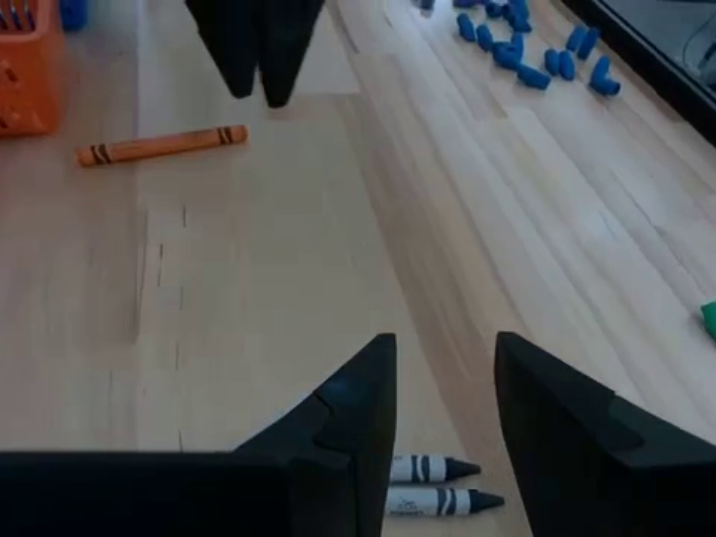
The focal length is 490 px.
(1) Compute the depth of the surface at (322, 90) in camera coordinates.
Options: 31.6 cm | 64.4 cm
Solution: 31.6 cm
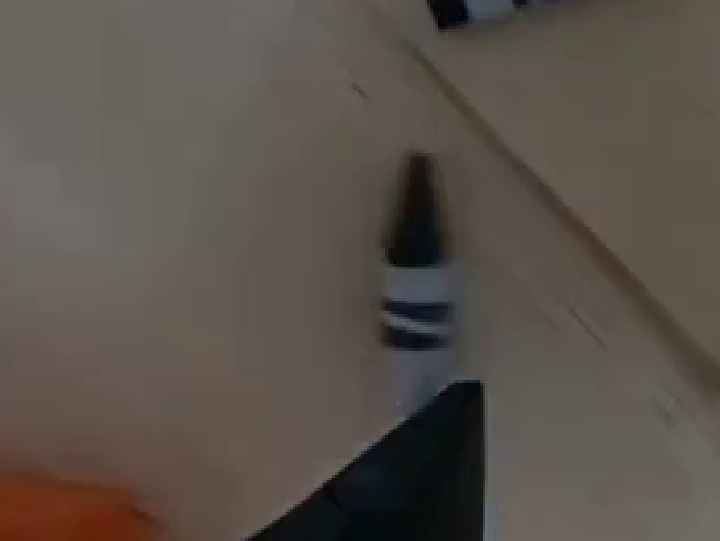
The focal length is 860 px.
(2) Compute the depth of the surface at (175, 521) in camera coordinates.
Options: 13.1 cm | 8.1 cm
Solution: 13.1 cm
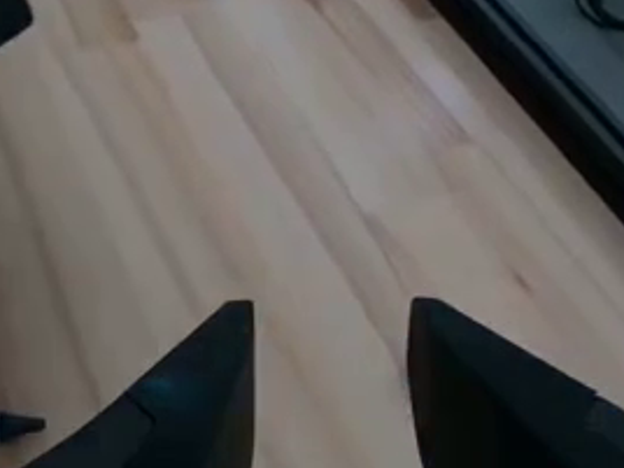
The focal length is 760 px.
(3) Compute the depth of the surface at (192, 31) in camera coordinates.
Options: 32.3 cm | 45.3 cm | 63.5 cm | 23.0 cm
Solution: 32.3 cm
